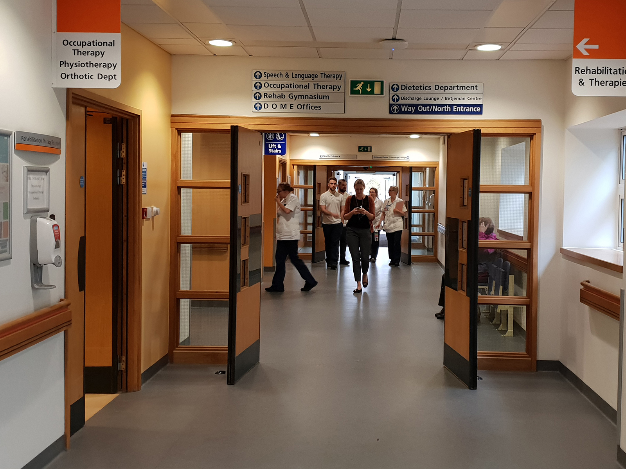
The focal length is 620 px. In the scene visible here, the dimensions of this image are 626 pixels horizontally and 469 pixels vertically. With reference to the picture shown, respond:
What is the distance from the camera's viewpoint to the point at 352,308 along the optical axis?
28.5 ft

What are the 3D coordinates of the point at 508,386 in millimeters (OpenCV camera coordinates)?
(1716, 1335, 5298)

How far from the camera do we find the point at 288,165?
14.2m

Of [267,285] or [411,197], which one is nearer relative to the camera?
[267,285]

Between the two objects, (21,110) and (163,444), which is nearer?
(21,110)

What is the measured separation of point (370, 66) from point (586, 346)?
126 inches

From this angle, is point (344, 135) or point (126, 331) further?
point (344, 135)

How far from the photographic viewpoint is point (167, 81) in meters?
5.87

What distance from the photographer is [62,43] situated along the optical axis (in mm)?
3683

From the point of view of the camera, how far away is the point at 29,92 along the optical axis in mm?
3482

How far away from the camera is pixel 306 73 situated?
592 cm

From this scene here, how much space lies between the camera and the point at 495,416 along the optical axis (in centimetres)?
453

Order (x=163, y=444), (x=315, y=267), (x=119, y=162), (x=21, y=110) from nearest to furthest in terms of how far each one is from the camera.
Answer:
(x=21, y=110), (x=163, y=444), (x=119, y=162), (x=315, y=267)

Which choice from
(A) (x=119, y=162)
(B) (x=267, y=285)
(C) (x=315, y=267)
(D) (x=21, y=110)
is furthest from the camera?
(C) (x=315, y=267)

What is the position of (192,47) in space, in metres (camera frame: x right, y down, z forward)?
(-1.08, -1.68, 5.63)

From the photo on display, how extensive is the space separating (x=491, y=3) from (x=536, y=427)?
2.97 meters

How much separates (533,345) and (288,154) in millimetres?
9343

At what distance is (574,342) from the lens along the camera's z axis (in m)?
5.35

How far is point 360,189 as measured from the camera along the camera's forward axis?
9.98 m

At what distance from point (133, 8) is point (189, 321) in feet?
9.89

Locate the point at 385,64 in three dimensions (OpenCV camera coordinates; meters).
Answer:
(0.69, -1.63, 5.87)

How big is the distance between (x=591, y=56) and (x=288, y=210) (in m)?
6.49

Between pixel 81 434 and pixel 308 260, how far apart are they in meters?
10.6
